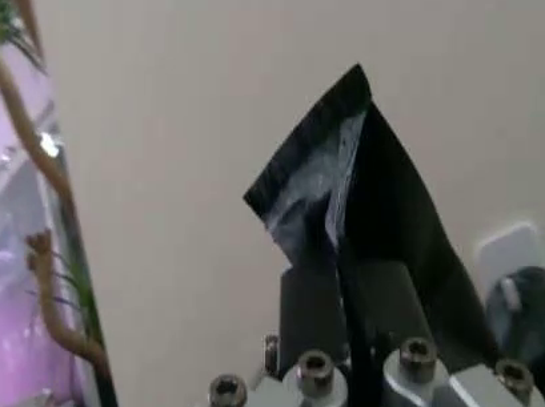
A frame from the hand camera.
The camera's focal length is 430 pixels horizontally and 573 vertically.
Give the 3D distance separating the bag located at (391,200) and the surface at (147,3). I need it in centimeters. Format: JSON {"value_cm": 56.4}
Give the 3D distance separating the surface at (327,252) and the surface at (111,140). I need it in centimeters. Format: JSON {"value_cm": 60.8}
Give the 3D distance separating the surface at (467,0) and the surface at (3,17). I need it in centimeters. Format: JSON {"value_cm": 147.4}
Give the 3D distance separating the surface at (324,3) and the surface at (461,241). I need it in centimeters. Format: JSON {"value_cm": 22.1}
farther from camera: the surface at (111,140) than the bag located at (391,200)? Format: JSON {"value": true}
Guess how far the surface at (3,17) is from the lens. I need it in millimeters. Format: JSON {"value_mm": 1404}
